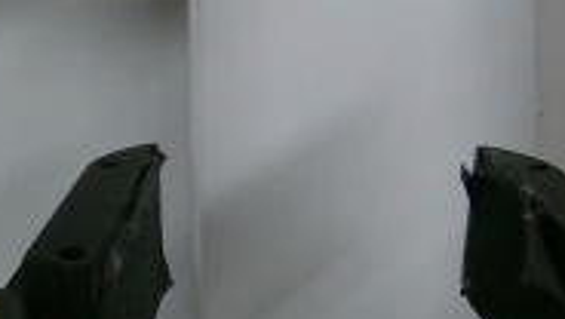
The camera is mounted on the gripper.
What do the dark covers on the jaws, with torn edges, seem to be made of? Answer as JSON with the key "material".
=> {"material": "black tape"}
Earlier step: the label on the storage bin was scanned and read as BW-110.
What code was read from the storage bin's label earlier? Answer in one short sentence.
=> The label on the storage bin read BW-110.
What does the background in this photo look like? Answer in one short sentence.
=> It is a plain, pale grey or white surface with soft shadows on it.
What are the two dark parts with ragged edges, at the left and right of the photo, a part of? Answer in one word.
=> Gripper
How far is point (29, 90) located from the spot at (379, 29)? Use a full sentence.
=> Going straight from point (29, 90) to the spot at (379, 29) covers 8 centimetres.
